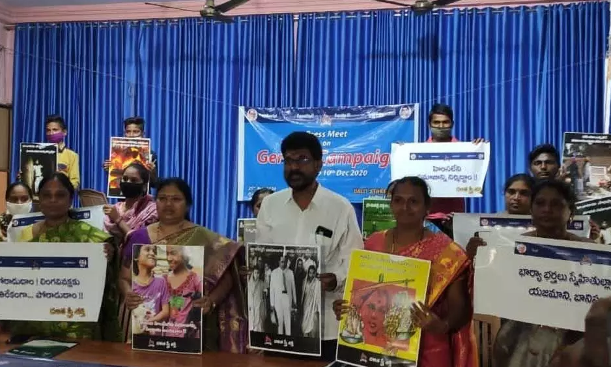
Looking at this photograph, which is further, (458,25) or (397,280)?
(458,25)

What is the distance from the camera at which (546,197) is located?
2.22 meters

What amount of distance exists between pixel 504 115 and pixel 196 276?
4.57m

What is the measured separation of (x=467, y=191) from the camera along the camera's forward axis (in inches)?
189

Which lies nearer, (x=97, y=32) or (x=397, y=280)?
(x=397, y=280)

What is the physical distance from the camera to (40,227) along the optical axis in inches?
105

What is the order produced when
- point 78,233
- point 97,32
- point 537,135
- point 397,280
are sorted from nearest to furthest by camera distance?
point 397,280
point 78,233
point 537,135
point 97,32

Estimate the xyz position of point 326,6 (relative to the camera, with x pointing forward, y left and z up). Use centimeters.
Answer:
(653, -23, 198)

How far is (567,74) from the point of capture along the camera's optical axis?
230 inches

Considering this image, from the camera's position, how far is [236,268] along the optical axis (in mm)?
2486

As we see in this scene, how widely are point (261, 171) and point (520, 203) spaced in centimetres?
370

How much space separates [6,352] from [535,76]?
17.5 feet

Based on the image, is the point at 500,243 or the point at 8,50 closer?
the point at 500,243

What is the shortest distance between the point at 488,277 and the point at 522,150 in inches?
167

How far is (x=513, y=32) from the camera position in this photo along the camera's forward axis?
601 cm

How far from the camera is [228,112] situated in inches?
263

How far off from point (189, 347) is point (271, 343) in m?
0.33

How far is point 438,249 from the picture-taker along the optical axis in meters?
2.11

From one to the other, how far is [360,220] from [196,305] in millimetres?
3995

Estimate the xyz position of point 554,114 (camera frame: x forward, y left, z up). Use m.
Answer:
(5.86, -2.48, 0.69)

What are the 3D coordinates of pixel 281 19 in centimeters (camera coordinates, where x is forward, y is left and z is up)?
(657, 27, 185)

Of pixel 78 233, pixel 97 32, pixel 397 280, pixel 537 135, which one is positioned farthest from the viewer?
pixel 97 32

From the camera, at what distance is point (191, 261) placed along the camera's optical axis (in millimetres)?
2313
